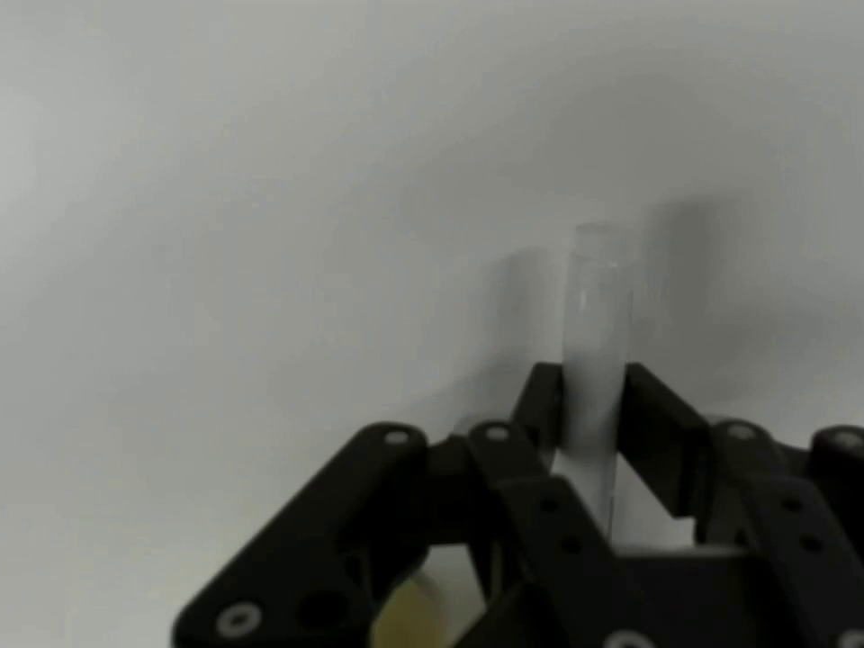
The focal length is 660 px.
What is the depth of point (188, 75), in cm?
16.6
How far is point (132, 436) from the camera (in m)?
0.202
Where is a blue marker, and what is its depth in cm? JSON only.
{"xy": [597, 305], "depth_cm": 14.6}
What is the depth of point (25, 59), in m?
0.167
